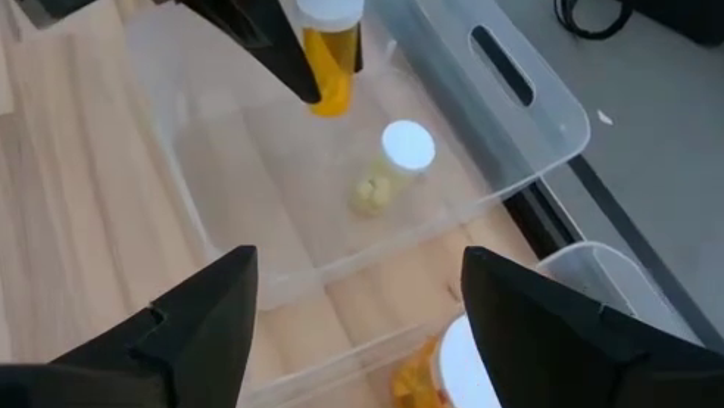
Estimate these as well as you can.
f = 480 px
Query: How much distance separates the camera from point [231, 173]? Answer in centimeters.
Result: 26.8
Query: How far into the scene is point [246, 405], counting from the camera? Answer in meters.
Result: 0.218
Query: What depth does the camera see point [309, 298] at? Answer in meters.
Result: 0.249
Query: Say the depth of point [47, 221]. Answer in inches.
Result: 9.0
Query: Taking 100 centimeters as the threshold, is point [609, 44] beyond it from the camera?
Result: Yes
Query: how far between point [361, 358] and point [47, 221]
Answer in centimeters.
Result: 17.2
